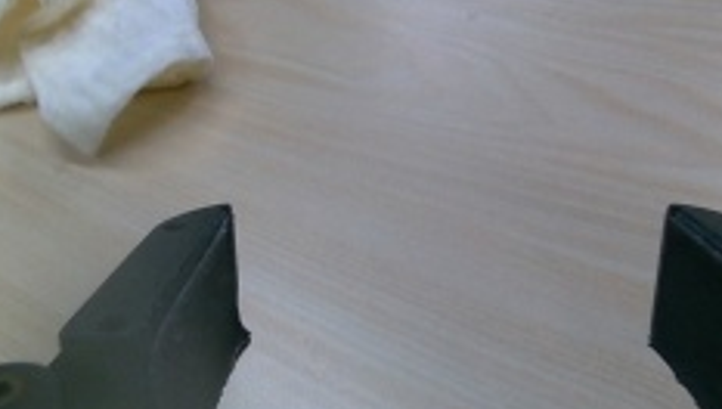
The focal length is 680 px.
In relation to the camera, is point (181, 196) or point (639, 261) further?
point (181, 196)

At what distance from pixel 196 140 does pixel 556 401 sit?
0.149m

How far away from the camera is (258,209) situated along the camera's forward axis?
21.0 cm

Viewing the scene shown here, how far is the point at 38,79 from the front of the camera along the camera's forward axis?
26.1 cm

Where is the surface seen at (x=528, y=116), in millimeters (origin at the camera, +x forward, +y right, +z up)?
(215, 54, 28)

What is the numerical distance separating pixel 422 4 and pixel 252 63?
7.2 cm

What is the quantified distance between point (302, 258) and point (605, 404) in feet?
0.293

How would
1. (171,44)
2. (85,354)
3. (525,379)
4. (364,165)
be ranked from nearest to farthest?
(85,354), (525,379), (364,165), (171,44)

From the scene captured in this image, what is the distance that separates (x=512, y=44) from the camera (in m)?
0.241

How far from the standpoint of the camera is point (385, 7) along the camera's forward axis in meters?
0.272

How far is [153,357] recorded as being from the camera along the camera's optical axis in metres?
0.069

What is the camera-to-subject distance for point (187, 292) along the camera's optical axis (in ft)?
0.262

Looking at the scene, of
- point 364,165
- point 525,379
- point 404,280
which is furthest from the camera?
point 364,165

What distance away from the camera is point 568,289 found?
6.69 inches

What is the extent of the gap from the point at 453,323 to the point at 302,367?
0.040 m

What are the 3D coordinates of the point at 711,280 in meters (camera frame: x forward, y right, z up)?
(0.081, 0.043, -0.009)

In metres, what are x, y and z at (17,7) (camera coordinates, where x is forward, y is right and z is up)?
(0.270, -0.136, 0.078)

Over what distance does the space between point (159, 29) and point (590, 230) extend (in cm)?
17.6

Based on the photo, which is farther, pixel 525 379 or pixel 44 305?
pixel 44 305

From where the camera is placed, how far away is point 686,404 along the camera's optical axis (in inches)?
5.71

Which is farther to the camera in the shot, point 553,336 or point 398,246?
point 398,246

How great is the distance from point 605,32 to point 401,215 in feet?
0.349

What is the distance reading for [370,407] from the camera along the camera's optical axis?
6.26 inches
